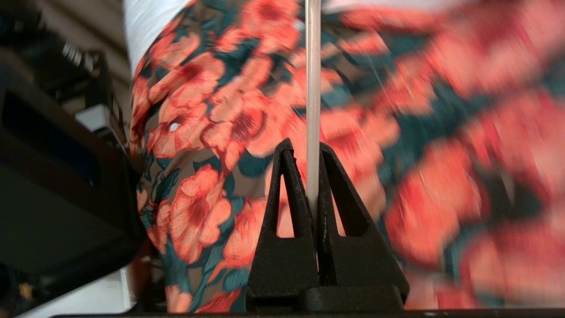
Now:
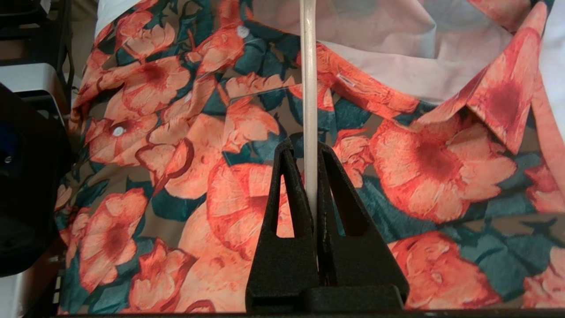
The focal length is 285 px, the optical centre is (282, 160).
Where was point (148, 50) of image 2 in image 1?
[179, 60]
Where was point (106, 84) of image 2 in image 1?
[154, 95]
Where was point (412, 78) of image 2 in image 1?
out of view
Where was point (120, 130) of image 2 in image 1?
[175, 125]
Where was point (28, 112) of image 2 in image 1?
[98, 141]
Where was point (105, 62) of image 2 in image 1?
[148, 83]
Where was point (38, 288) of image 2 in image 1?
[142, 284]
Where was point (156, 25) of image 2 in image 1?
[182, 37]
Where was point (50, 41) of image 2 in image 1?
[98, 91]
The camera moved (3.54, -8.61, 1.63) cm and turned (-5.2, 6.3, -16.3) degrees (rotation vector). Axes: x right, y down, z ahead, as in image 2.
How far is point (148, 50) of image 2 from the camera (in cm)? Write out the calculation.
Match in image 1: (179, 60)
Lens distortion: small
Without the rotation = (179, 60) rotated by (5.2, -6.3, 16.3) degrees = (177, -7)
Shift in y = -7 - 50 = -57 px
Pixels from centre = -7 - 160 = -167 px
Depth = (focal length * move down - pixels from centre * move ahead) / shift = (285 * (-8.61) - (-167) * 1.63) / (-57) = (-2453.85 - (-272.21)) / (-57) = -2181.64 / (-57) = 38.3 cm
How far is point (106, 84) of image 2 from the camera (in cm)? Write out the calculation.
Match in image 1: (154, 95)
Lens distortion: small
Without the rotation = (154, 95) rotated by (5.2, -6.3, 16.3) degrees = (140, 22)
Shift in y = 22 - 84 = -62 px
Pixels from centre = 22 - 160 = -138 px
Depth = (focal length * move down - pixels from centre * move ahead) / shift = (285 * (-8.61) - (-138) * 1.63) / (-62) = (-2453.85 - (-224.94)) / (-62) = -2228.91 / (-62) = 36.0 cm
